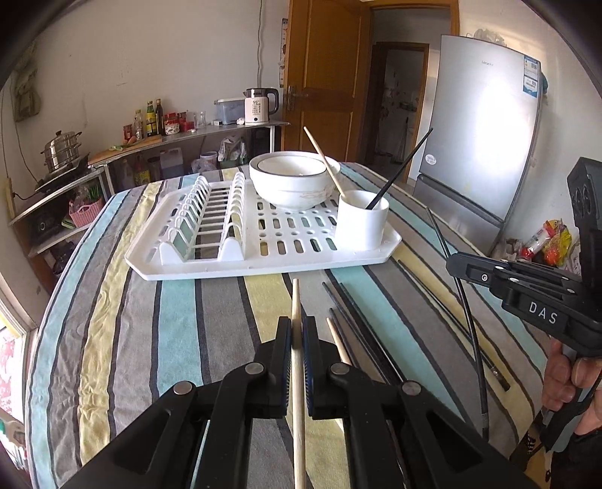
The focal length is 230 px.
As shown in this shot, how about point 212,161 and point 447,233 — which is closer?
point 447,233

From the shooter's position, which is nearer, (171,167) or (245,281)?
(245,281)

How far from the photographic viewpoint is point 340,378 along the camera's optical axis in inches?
2.90

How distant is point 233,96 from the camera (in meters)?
1.32

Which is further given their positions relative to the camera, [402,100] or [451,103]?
[402,100]

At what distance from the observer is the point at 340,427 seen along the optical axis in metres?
0.15

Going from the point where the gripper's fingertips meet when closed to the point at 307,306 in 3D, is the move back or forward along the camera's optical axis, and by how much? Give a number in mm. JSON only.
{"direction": "forward", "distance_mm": 111}

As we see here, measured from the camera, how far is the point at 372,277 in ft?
0.92

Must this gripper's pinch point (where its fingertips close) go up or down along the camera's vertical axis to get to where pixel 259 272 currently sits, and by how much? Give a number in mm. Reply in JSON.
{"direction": "up", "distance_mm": 24}

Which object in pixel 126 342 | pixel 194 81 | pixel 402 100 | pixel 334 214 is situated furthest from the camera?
pixel 402 100

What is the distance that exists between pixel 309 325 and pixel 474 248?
0.43 meters

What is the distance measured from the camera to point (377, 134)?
9.681ft

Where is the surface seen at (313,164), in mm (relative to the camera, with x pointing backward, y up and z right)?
(-397, 180, 28)

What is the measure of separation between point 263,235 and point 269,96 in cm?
126.5

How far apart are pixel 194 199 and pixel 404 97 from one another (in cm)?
406.9

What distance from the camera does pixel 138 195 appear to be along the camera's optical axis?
1.478 ft

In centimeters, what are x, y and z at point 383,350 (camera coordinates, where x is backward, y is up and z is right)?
(-20.0, -8.4, 8.2)

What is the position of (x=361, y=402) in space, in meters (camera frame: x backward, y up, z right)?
(-0.062, -0.044, 0.020)

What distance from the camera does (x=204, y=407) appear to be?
0.208ft

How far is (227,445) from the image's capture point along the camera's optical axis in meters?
0.04

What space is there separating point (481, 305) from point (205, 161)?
164.0 centimetres

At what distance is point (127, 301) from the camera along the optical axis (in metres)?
0.22

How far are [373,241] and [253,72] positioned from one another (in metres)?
1.77

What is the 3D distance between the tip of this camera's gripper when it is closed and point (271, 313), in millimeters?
106

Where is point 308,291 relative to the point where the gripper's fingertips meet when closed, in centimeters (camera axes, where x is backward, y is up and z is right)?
(-12.8, 0.4, 1.1)

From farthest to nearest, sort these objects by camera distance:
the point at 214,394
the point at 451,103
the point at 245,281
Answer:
1. the point at 451,103
2. the point at 245,281
3. the point at 214,394

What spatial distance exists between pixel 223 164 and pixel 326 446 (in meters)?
1.69
